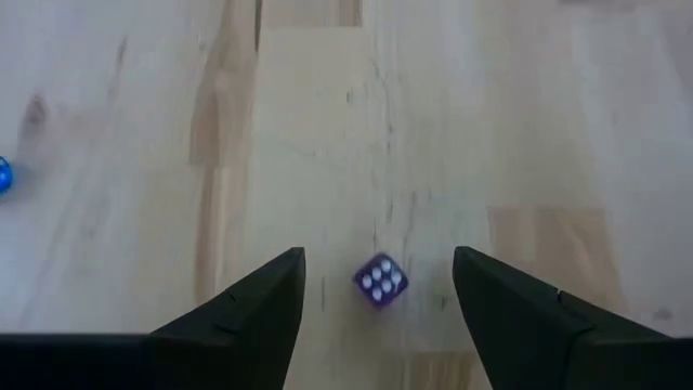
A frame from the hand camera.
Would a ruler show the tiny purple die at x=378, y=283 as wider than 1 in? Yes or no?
No.
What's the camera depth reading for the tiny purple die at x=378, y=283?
Approx. 4.4 in.
